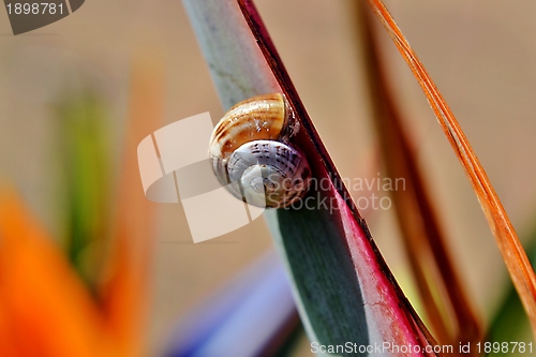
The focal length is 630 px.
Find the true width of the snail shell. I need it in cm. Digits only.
1.6

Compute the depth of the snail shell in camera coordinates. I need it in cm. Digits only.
9.0

